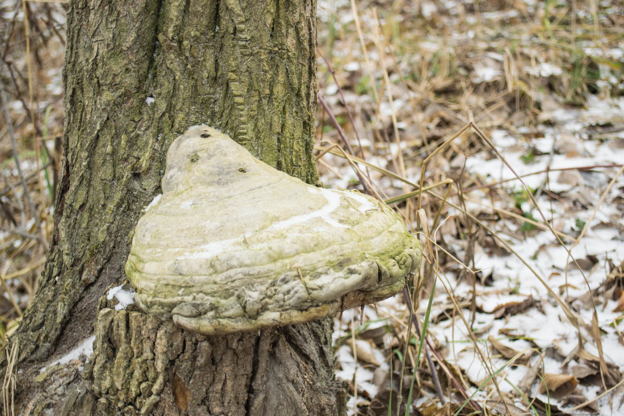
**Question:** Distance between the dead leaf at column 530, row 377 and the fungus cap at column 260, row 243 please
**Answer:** approx. 0.44 m

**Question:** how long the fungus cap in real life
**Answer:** approx. 0.22 m

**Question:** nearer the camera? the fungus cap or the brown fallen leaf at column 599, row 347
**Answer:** the fungus cap

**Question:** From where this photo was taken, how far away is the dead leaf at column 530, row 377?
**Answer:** approx. 0.69 m

